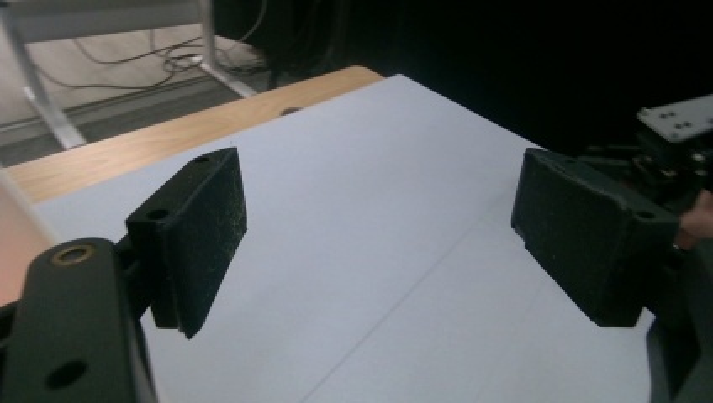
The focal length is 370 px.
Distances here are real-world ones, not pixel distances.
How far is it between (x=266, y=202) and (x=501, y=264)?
0.258 meters

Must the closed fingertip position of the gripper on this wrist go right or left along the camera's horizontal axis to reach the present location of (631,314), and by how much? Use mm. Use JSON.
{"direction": "right", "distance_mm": 55}

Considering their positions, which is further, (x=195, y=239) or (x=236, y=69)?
(x=236, y=69)

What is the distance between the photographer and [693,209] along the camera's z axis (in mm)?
366

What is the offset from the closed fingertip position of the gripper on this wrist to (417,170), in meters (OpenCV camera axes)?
(0.077, -0.037, 0.376)

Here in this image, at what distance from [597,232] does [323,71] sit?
1756 mm

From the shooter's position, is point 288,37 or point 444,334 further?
point 288,37

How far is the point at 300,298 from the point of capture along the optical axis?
0.313 metres

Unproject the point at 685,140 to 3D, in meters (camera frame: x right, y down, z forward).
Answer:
(0.306, -0.057, 0.336)

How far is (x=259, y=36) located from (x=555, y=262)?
2.156m

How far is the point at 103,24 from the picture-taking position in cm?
153.4

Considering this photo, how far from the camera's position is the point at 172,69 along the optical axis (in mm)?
2005

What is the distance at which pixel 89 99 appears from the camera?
165.6 cm

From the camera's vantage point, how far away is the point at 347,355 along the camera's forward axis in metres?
0.283

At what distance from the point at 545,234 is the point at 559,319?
0.306 m

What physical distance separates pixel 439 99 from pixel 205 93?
5.194 ft

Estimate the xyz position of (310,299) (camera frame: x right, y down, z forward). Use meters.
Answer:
(-0.040, 0.084, 0.314)

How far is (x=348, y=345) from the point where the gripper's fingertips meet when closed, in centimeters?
21.7

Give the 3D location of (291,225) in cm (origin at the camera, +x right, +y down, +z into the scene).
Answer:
(-6.6, 2.4, 37.2)

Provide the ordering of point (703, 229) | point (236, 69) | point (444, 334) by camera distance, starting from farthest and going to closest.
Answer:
point (236, 69) → point (703, 229) → point (444, 334)

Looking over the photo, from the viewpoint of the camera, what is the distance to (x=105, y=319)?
52 mm

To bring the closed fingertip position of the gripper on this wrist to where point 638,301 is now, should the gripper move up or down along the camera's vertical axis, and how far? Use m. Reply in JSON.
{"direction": "down", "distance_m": 0.026}

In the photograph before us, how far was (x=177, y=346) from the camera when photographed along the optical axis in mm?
264

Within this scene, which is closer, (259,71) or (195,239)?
(195,239)

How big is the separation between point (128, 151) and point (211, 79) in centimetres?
175.2

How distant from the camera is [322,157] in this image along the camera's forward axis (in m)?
0.468

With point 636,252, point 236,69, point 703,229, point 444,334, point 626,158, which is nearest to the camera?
point 636,252
